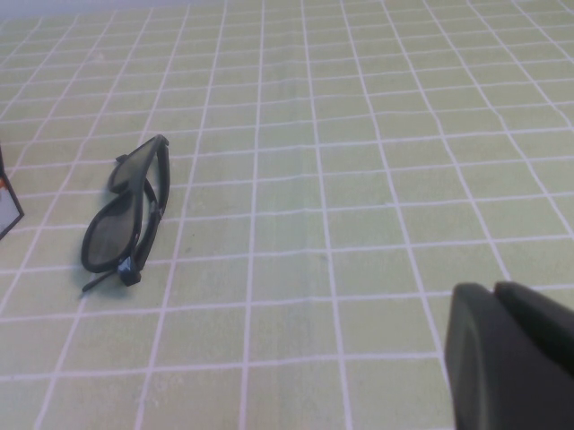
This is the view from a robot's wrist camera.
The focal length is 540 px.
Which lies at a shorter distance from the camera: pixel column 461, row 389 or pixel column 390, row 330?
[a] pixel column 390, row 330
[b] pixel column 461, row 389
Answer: b
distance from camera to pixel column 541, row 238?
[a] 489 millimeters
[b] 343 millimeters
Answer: b
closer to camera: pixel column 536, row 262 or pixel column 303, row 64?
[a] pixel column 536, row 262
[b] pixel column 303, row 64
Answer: a
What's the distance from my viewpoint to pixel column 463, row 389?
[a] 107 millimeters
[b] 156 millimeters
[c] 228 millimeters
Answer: a
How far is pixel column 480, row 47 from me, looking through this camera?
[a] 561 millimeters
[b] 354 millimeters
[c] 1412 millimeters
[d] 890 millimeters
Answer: a
